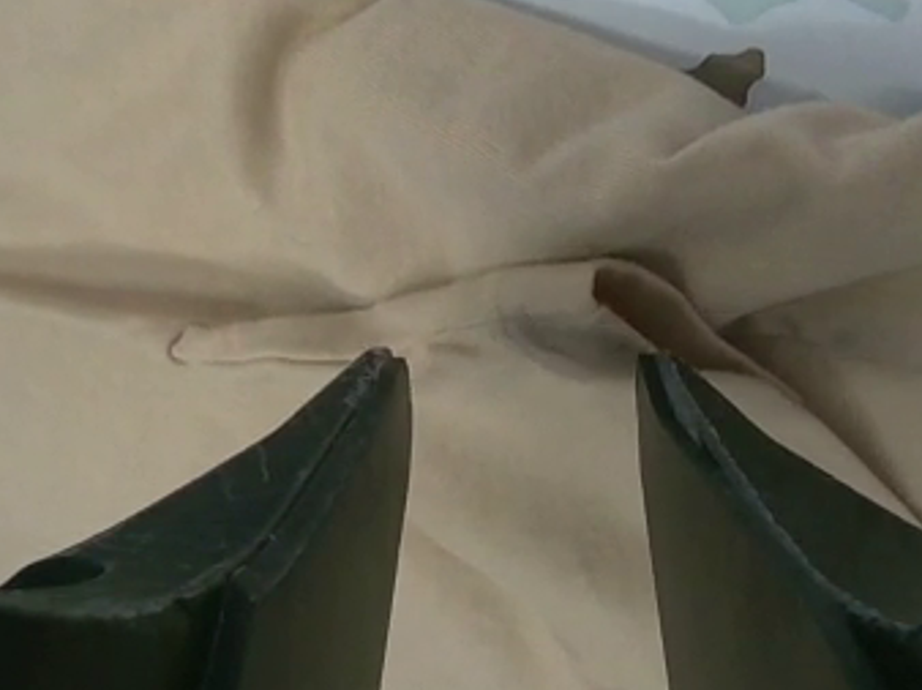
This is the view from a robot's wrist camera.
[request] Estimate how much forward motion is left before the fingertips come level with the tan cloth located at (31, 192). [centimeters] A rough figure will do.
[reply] 7
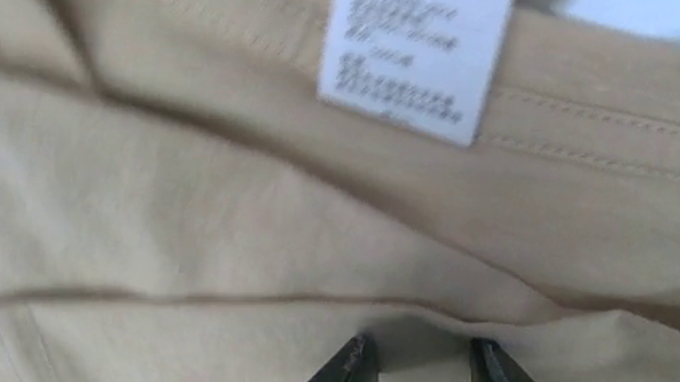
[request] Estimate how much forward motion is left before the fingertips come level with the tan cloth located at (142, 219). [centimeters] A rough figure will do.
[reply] 2
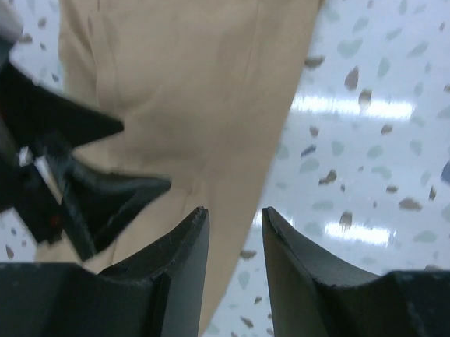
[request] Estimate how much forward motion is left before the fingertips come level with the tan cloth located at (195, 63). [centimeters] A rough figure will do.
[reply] 21
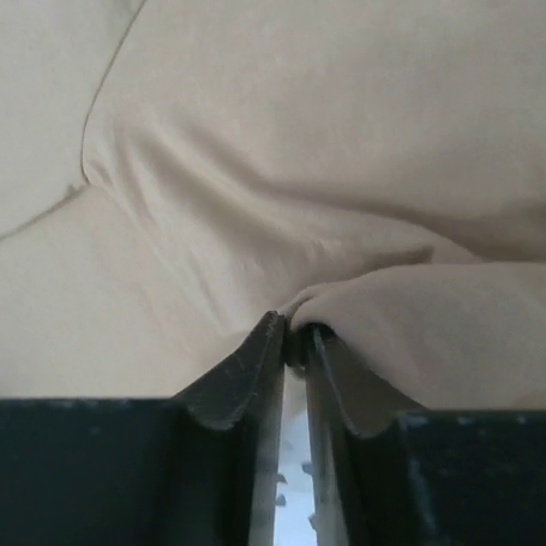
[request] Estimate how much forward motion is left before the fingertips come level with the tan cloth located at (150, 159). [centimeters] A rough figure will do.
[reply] 8
